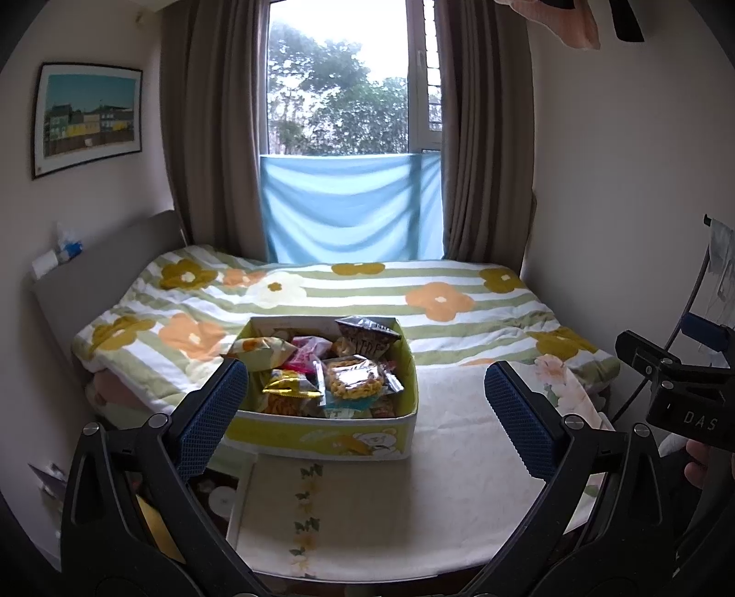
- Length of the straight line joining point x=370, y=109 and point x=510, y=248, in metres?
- approx 1.16 m
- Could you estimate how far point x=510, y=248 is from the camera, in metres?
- Its depth is about 1.52 m.
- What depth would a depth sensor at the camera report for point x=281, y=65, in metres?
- Point x=281, y=65 sits about 1.29 m away.
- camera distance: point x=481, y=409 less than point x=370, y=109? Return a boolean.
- True
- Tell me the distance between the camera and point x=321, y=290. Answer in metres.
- About 1.27 m from the camera.
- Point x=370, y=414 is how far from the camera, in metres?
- Point x=370, y=414 sits about 0.40 m away.
